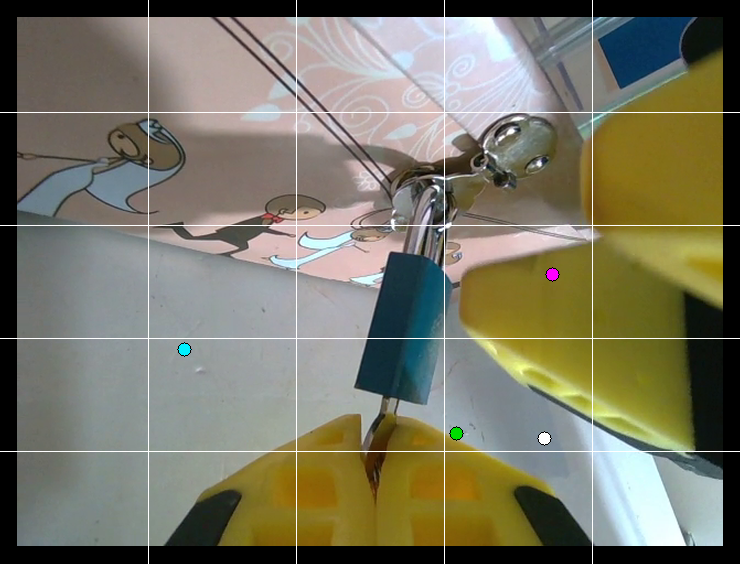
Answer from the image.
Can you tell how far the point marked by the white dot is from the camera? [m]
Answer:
0.259
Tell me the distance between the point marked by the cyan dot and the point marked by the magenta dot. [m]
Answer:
0.088
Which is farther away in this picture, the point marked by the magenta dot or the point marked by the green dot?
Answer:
point marked by the green dot
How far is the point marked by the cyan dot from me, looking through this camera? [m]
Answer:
0.098
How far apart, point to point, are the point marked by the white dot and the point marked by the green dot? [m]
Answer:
0.109
